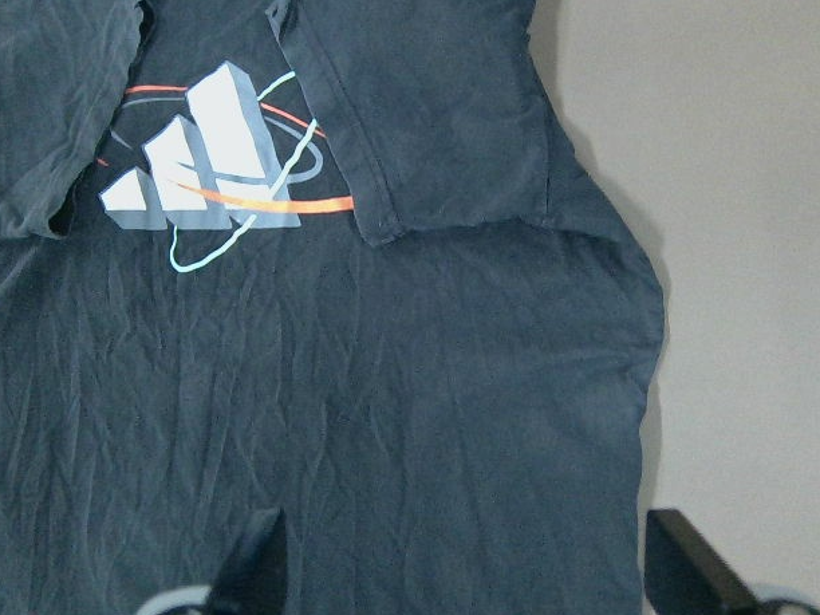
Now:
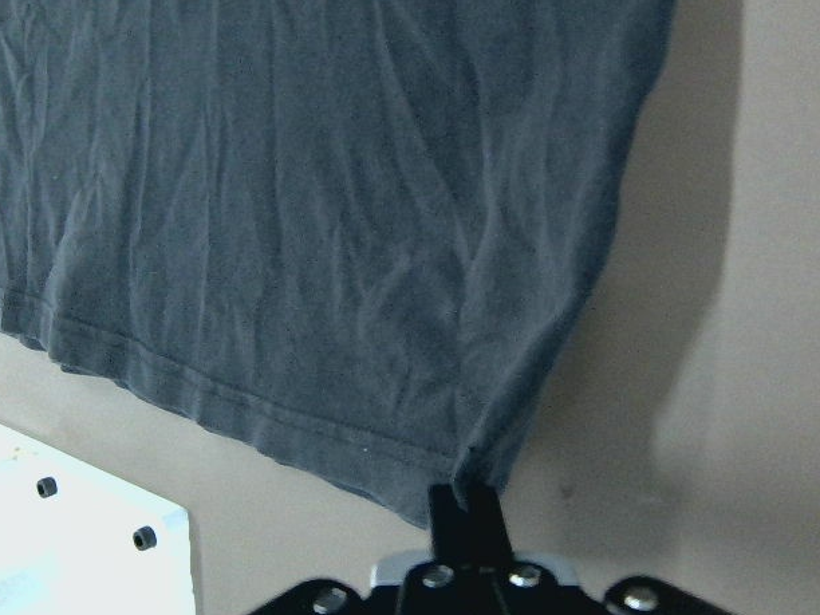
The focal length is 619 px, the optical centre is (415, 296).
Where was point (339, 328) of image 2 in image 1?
out of view
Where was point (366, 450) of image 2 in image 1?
out of view
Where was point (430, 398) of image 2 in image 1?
out of view
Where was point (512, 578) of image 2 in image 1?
on the gripper
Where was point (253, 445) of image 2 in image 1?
out of view
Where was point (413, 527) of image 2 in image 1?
out of view
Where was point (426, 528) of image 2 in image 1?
out of view
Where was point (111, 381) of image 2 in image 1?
out of view
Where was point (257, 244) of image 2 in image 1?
out of view
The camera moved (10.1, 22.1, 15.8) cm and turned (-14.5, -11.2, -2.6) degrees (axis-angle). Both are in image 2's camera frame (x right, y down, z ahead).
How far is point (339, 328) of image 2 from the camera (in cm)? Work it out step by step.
Same point in image 1: out of view, so can't triangulate
Depth by eye ≈ 22.1 cm
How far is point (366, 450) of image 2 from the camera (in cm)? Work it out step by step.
Same point in image 1: out of view, so can't triangulate
Depth by eye ≈ 22.3 cm
